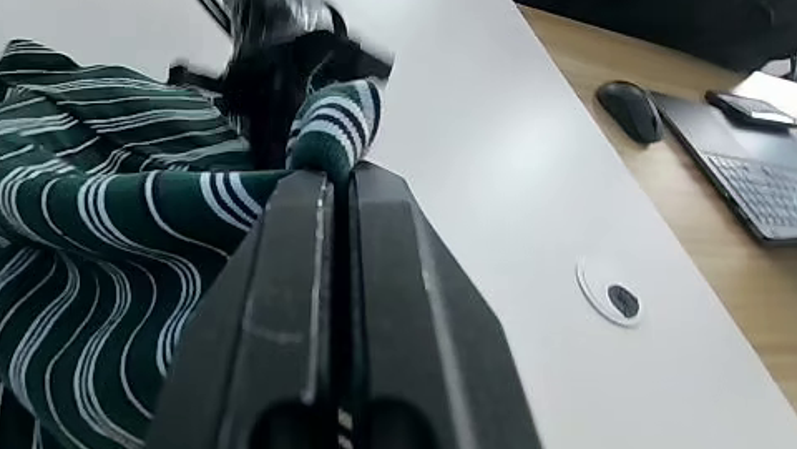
Q1. Give me a length estimate for the mouse.
A) 97 millimeters B) 153 millimeters
A1. A)

Q2. From the mouse @ [633, 112], how far is the laptop @ [779, 183]?
A) 229 millimeters B) 118 millimeters
A2. A)

